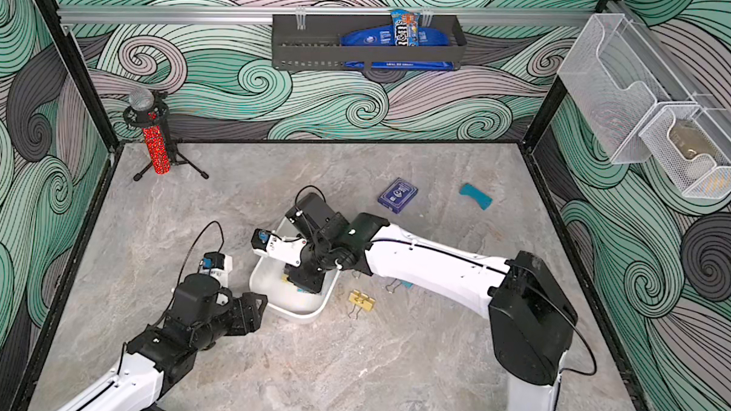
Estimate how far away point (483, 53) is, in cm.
106.6
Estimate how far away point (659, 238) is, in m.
0.835
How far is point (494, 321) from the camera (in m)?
0.480
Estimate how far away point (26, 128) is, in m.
0.910
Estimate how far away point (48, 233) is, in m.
0.981
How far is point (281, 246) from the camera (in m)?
0.767
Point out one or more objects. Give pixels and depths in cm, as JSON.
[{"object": "blue package in basket", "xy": [406, 30], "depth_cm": 91.8}, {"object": "teal tape dispenser piece", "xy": [483, 200], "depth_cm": 110.0}, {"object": "red glitter microphone", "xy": [158, 155], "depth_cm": 104.6}, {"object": "black microphone tripod stand", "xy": [156, 116], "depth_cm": 95.5}]
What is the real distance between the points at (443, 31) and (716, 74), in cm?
47.0
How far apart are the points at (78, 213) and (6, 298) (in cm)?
30.3
